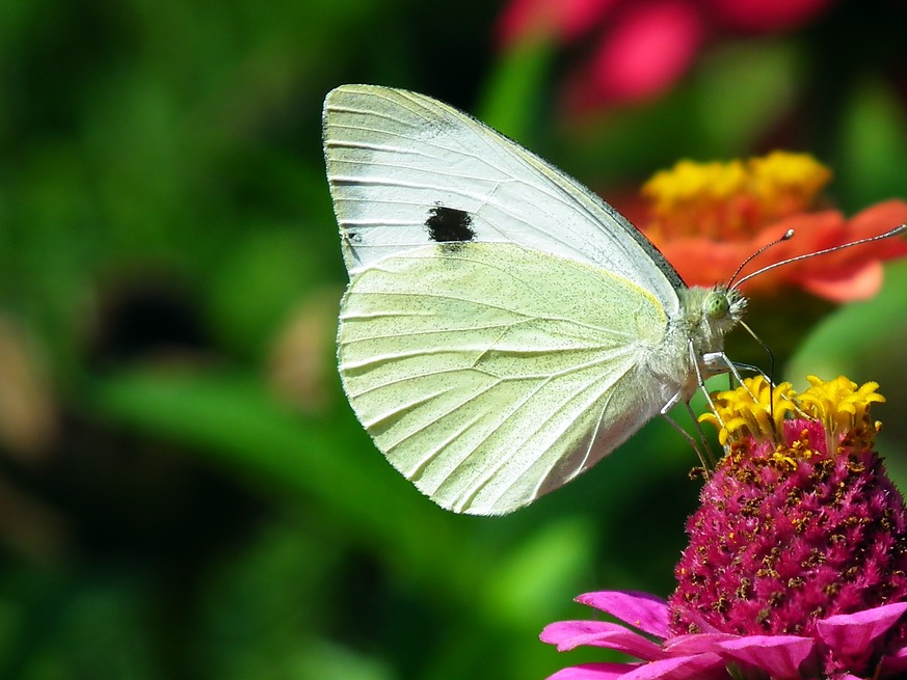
- the white butterfly at (499,304) how wide
- 3.8 cm
